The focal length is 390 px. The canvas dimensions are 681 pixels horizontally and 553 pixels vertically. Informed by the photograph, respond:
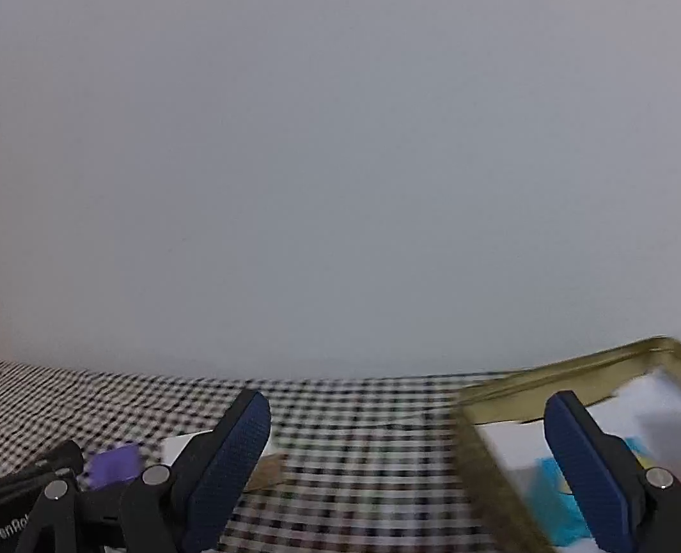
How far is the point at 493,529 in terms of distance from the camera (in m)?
0.17

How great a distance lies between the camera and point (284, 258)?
33.0cm

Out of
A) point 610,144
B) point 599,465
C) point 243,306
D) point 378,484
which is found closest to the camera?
point 599,465

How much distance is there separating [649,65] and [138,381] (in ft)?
1.94

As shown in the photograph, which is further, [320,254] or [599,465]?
[320,254]

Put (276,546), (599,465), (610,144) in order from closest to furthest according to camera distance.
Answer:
(599,465)
(276,546)
(610,144)

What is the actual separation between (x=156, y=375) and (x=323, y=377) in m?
0.19

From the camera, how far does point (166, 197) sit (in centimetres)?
33.3

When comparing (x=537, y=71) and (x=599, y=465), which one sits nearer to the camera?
(x=599, y=465)

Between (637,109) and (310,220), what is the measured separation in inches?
11.71

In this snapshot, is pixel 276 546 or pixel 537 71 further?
pixel 537 71

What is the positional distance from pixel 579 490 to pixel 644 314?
1.051 ft

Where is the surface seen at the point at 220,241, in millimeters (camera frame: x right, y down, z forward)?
(-106, -31, 336)

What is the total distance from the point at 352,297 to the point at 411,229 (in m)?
0.07

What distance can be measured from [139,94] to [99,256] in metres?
0.17

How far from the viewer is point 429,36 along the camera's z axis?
0.26 meters

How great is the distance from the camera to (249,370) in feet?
1.21

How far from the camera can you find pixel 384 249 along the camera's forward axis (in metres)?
0.31

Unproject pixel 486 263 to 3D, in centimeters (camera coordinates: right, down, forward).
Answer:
(11.8, -1.1, 30.3)

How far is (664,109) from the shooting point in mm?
231

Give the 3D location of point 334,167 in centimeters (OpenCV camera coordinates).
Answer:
(-0.7, -8.5, 30.1)

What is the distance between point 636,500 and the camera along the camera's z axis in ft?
0.17

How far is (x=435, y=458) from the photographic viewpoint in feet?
0.77
